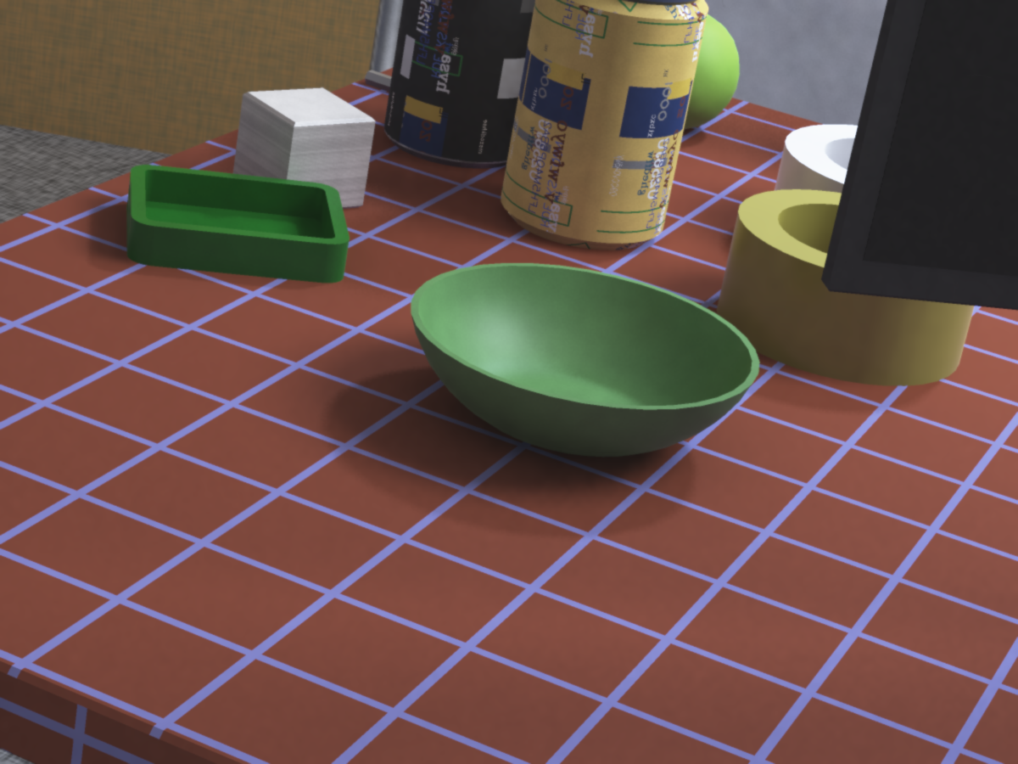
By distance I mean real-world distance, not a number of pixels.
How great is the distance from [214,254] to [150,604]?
0.288 m

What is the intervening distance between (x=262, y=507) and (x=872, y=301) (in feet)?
1.024

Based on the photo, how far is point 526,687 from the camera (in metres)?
0.742

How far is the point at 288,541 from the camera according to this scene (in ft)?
2.636

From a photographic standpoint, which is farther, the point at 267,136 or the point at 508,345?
the point at 267,136

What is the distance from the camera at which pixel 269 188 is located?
107.4 cm

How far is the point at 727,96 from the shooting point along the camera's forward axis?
1.297 meters

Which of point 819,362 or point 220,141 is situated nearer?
point 819,362

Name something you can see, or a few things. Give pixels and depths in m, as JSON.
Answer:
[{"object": "bowl", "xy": [580, 356], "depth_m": 0.970}, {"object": "cube", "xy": [305, 140], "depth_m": 1.079}]

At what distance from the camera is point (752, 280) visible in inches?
40.59

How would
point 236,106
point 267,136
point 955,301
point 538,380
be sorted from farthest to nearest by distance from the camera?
1. point 236,106
2. point 267,136
3. point 538,380
4. point 955,301

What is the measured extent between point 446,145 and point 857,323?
0.270 m

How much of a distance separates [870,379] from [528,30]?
27.5 cm

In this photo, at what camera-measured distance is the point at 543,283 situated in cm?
97.6

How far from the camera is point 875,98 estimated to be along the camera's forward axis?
2.355 ft

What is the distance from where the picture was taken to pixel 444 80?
1174 mm

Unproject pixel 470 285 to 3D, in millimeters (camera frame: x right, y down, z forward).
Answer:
(-16, -39, 958)

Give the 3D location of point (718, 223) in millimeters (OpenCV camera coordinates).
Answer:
(105, -79, 1182)
